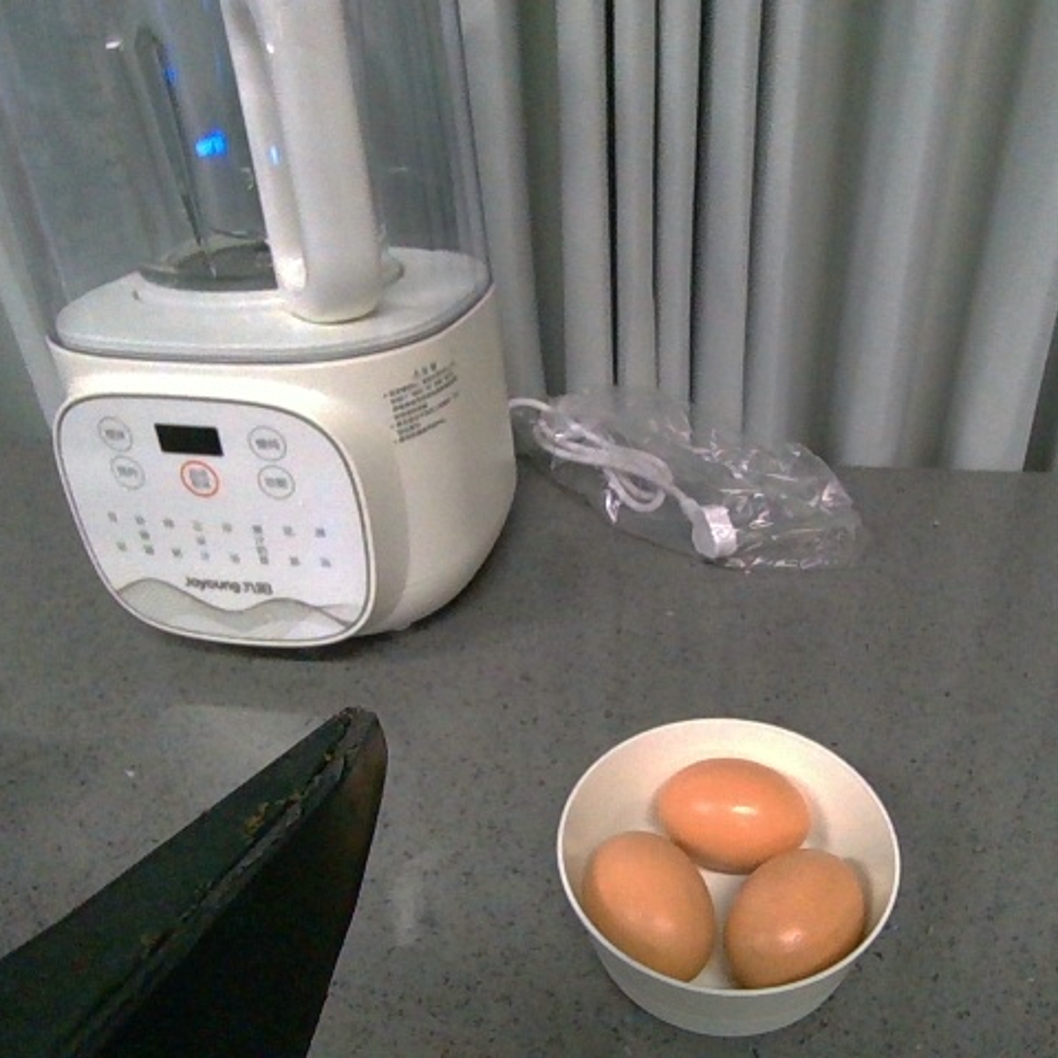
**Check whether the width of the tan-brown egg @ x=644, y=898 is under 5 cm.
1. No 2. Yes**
2. Yes

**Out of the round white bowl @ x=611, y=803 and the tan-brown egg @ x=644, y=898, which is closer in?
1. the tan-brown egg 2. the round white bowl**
1. the tan-brown egg

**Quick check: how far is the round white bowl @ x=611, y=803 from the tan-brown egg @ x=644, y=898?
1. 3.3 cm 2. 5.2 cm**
2. 5.2 cm

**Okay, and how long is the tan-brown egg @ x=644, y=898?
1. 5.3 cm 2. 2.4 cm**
1. 5.3 cm

